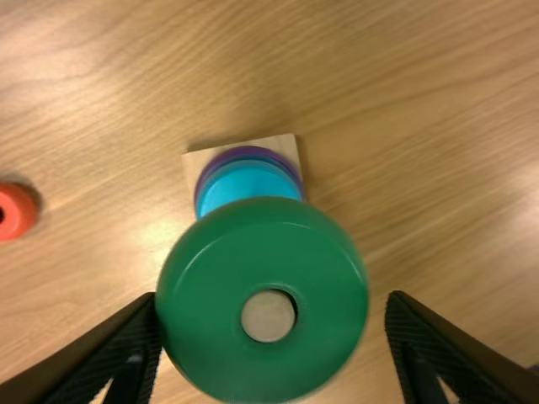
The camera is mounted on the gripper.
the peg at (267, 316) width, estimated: 1.4 cm
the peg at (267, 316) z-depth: 8.5 cm
